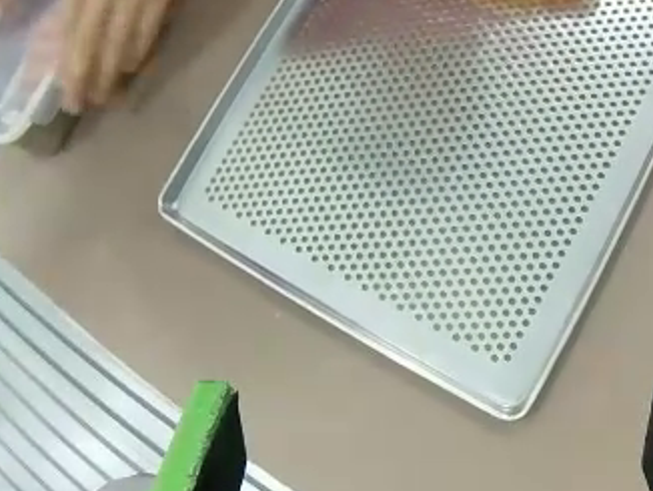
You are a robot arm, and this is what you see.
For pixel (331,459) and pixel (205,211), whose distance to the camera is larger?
Pixel (205,211)

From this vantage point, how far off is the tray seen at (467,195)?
46.6 centimeters

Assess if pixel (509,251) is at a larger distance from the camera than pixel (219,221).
No

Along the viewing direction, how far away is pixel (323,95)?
52.2 centimeters

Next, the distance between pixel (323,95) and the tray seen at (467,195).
13.4 centimeters

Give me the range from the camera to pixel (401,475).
44.6 centimeters

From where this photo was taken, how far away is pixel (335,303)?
48.3 centimeters

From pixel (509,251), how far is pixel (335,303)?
12.0 centimeters

